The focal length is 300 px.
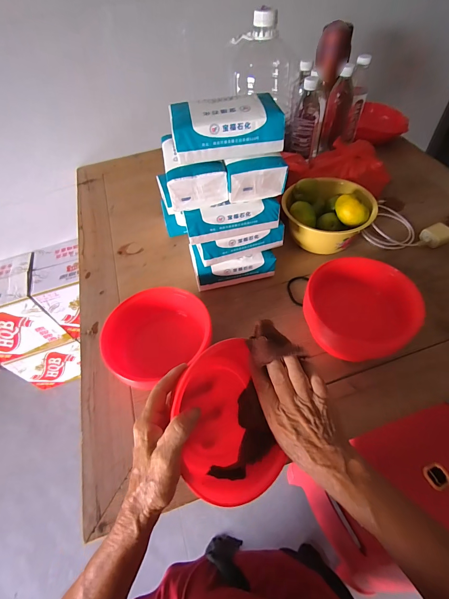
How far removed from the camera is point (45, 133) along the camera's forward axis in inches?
39.82

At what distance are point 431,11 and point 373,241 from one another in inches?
35.67

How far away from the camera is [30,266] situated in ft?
3.501

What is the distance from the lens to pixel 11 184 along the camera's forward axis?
3.289 ft

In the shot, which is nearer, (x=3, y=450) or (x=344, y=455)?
(x=344, y=455)

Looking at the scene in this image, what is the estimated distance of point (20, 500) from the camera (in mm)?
1189

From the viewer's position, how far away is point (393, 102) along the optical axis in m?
1.131

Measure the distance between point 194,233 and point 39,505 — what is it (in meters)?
1.341

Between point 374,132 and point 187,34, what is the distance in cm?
70.8

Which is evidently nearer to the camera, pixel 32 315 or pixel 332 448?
pixel 332 448

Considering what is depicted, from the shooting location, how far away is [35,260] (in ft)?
3.576

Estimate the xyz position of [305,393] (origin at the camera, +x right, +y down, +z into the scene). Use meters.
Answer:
(0.089, 0.104, 0.328)

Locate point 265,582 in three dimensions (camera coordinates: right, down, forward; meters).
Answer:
(0.047, 0.331, 0.345)

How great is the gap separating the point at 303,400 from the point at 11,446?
1495 millimetres

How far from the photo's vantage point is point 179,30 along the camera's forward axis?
0.999 metres

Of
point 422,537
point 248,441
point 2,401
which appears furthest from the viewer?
point 2,401

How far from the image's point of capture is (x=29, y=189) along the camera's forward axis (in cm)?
103.7

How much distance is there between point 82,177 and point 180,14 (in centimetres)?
66.0

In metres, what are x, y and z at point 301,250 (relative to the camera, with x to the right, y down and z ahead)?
(0.172, -0.109, 0.663)

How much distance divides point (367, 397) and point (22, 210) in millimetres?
1221

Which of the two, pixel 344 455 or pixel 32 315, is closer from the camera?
pixel 344 455

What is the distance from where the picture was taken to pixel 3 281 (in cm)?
103.3

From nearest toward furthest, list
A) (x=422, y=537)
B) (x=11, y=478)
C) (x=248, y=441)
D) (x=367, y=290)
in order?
(x=422, y=537) < (x=248, y=441) < (x=367, y=290) < (x=11, y=478)
